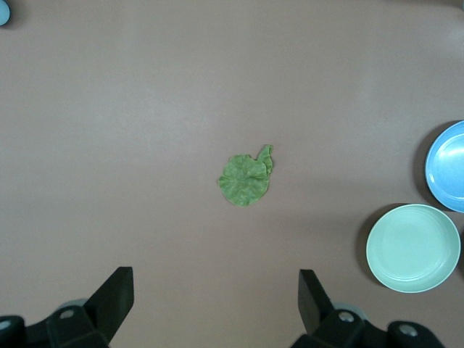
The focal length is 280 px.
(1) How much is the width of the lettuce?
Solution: 11.9 cm, roughly.
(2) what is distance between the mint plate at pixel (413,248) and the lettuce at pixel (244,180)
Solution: roughly 40.4 cm
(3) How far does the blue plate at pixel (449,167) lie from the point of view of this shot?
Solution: Maybe 59.4 cm.
